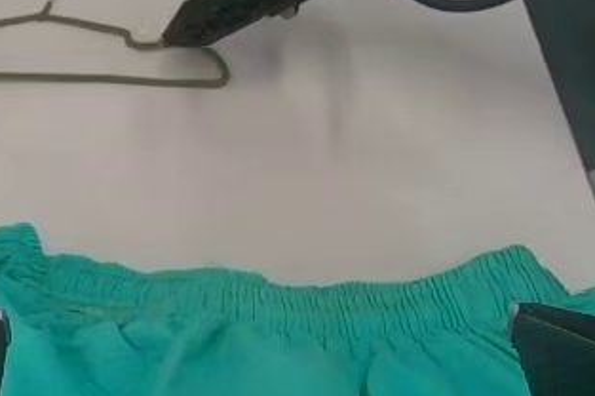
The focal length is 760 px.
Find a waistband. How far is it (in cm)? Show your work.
Position in the image: (478, 290)
Edge pixels: (1, 274), (563, 298)
Size in the image = √((563 − 1)² + (298 − 274)²) = 563 px
True size ≈ 20.4 cm
Distance from the camera = focal length × true size ÷ size in the image = 760 × 20.4 ÷ 563 = 27.5 cm
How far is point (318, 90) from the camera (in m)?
0.409
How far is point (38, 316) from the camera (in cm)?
26.8
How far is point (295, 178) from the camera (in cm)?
35.7
